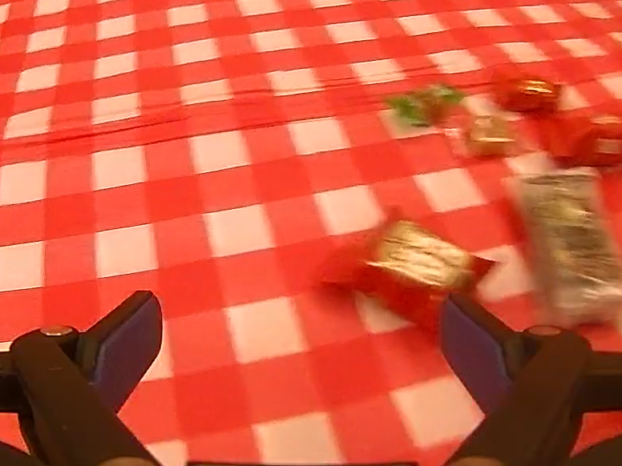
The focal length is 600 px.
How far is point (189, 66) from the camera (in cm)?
38.2
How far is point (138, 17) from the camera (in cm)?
43.5
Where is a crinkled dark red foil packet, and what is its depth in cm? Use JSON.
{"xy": [405, 266], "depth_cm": 23.1}
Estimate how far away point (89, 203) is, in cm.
29.1
